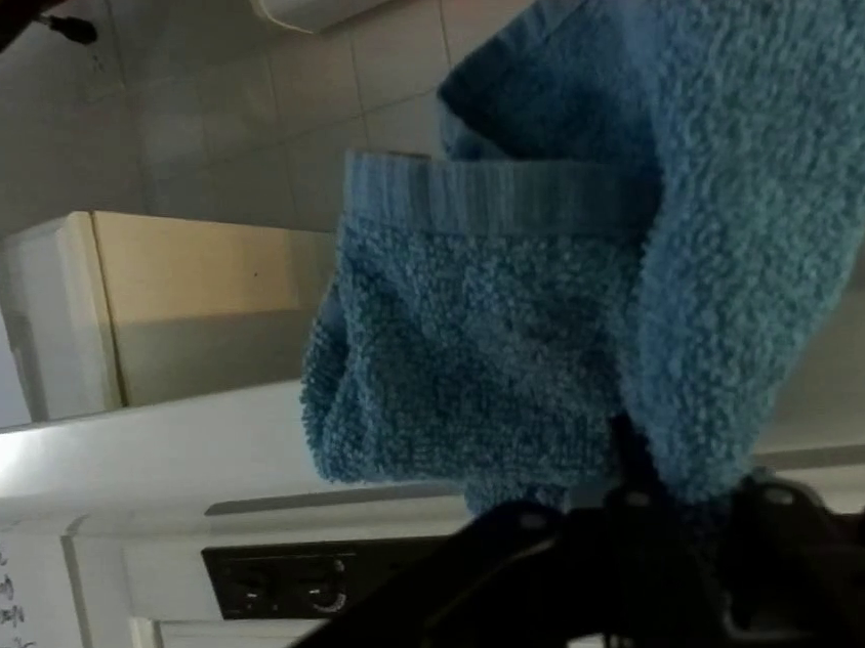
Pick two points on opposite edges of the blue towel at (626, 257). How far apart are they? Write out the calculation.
Actual span ≈ 10.0 cm
Edges: (336, 257), (856, 257)
Span in the image = 856 - 336 = 520 px
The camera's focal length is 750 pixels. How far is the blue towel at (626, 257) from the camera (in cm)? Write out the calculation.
Depth = focal length × actual span / span in the image = 750 × 10.0 / 520 = 14.4 cm
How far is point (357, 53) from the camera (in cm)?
77.7
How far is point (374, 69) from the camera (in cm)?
77.2
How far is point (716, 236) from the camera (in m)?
0.115
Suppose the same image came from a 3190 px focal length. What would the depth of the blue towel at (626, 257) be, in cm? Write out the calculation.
Depth = focal length × actual span / span in the image = 3190 × 10.0 / 520 = 61.3 cm
